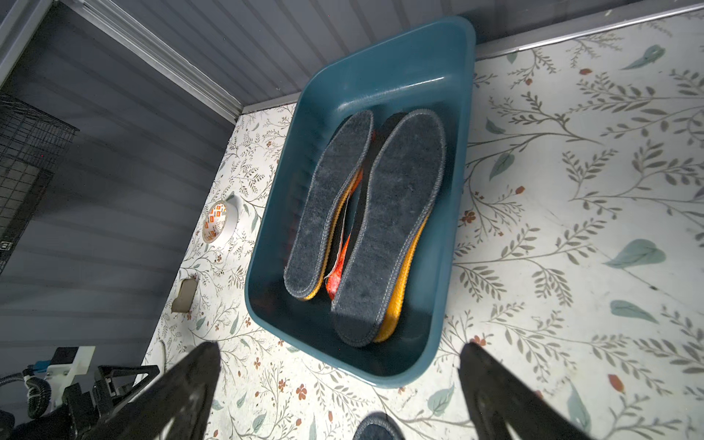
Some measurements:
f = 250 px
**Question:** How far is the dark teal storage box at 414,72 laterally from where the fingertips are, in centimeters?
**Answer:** 9.4 right

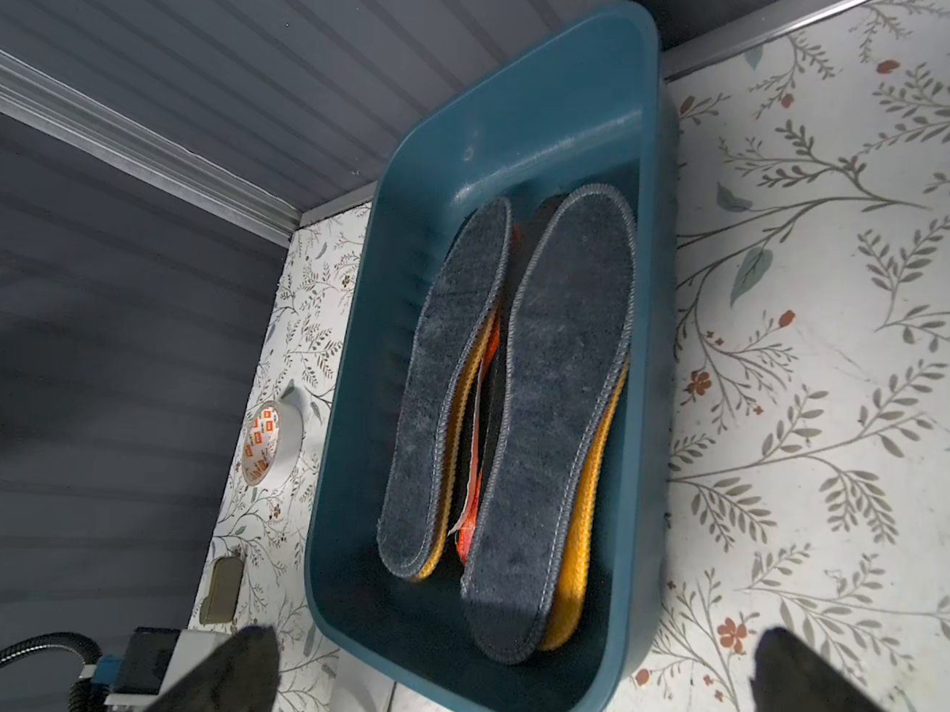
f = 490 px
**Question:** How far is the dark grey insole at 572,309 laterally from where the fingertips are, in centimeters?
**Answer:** 2.9 right

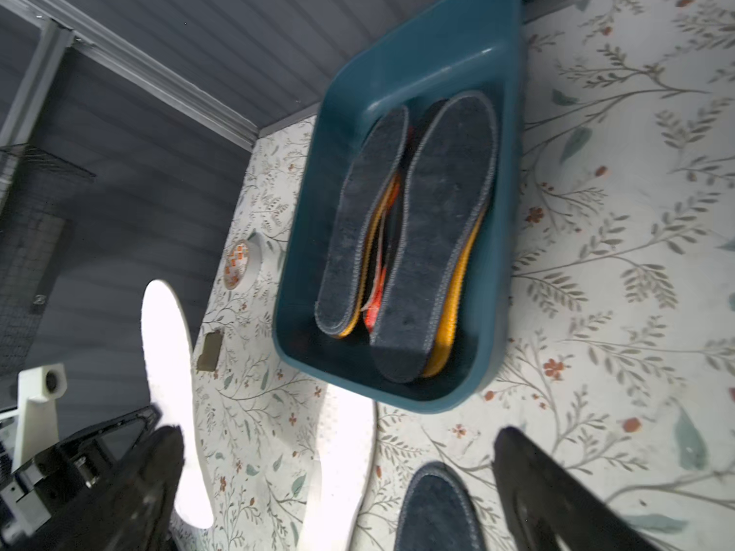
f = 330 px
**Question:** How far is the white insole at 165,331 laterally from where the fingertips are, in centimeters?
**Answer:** 16.3 left

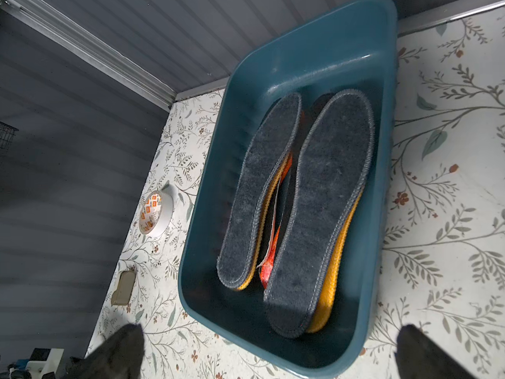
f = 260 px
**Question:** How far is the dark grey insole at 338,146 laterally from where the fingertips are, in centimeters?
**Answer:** 7.1 right

